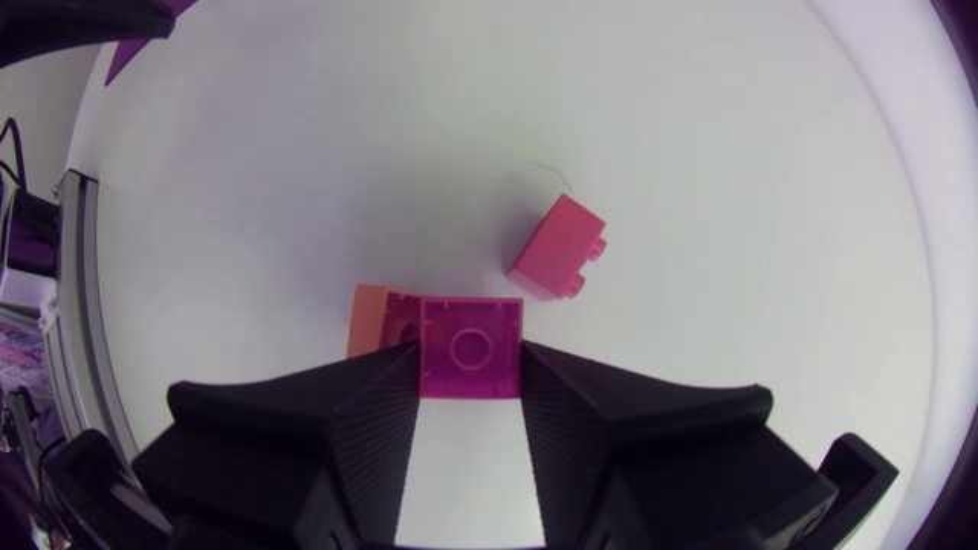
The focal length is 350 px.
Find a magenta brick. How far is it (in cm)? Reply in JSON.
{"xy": [469, 344], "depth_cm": 10.5}
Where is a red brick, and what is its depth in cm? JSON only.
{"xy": [557, 243], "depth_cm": 11.3}
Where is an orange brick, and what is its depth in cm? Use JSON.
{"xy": [382, 323], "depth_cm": 10.7}
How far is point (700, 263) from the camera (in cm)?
14.4
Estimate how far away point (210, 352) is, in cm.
13.5
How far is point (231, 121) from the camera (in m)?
0.157
